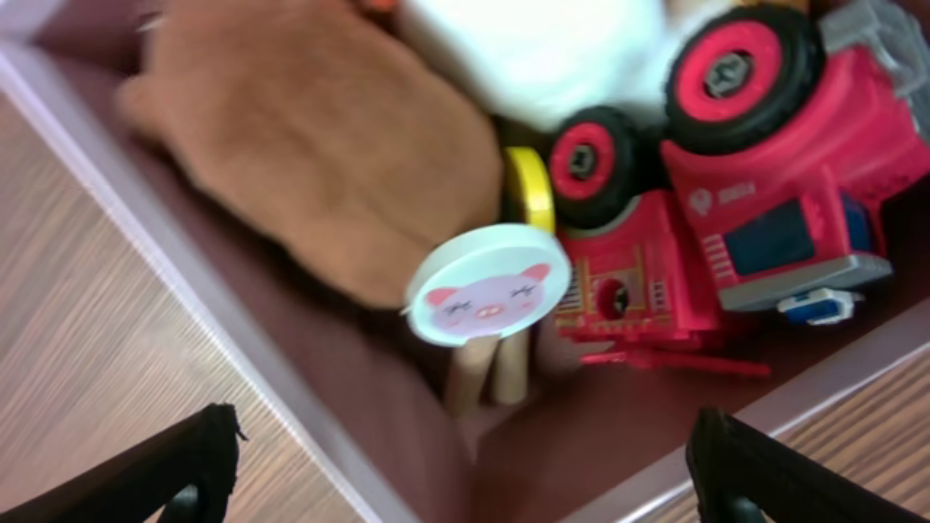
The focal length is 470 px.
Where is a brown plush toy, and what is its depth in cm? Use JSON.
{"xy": [311, 125], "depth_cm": 10.4}
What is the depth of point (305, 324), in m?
0.140
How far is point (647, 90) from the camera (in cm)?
13.4
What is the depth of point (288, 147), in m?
0.105
